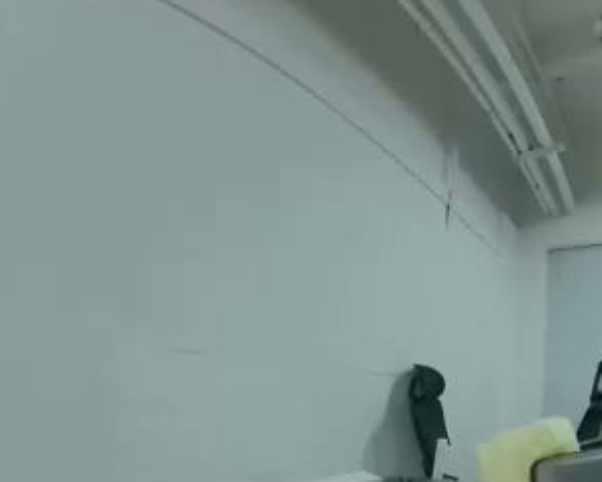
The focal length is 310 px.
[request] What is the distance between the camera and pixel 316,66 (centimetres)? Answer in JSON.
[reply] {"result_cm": 147.4}
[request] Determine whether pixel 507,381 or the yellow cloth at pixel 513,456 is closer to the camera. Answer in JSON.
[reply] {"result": "yellow cloth at pixel 513,456"}
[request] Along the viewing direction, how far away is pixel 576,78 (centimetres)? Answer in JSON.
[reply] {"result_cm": 209.4}
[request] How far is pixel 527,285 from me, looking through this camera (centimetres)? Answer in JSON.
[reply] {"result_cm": 240.5}
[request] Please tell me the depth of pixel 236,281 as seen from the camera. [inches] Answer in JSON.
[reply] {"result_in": 40.3}
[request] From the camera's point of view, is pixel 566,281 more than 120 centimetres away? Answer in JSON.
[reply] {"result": true}
